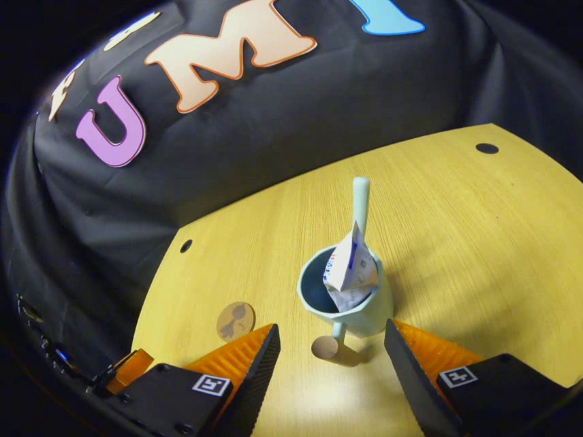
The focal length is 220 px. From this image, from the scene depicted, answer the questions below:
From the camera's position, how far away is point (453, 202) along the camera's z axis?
0.261m

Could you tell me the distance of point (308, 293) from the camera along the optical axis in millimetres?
175

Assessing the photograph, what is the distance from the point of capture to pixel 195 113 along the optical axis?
457 mm

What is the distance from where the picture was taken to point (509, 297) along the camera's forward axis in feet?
0.412

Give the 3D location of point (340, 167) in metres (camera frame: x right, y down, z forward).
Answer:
(0.113, -0.140, 0.505)

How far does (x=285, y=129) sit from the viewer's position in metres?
0.490

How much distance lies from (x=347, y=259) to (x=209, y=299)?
33.0cm

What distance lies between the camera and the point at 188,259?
1.687ft

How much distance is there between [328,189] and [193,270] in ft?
1.206

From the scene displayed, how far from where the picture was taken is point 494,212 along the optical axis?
204 mm

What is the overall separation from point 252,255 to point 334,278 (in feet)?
0.975

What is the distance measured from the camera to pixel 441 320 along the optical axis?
0.158 meters

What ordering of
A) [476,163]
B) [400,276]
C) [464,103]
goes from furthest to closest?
[464,103]
[476,163]
[400,276]

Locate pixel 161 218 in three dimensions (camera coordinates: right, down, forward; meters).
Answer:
(-0.458, -0.010, 0.672)

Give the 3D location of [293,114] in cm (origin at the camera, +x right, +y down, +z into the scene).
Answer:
(-0.6, -27.6, 46.2)

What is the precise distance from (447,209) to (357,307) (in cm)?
23.2

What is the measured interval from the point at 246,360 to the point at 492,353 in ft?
0.721

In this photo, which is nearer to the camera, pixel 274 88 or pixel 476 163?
pixel 476 163

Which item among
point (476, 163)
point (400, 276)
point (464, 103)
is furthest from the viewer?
point (464, 103)

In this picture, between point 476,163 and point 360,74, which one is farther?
point 360,74

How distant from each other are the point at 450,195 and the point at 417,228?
9.2 cm

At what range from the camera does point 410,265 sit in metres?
0.231

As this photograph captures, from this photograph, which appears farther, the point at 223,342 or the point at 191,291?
the point at 191,291
